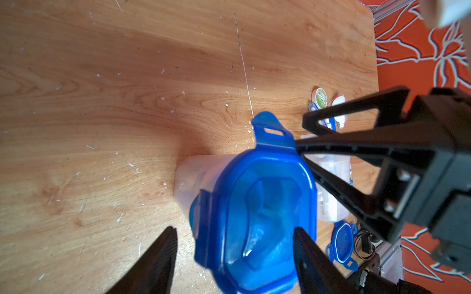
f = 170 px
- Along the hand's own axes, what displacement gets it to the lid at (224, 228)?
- Left: 0.7 centimetres, up: 0.5 centimetres, forward: 0.1 centimetres
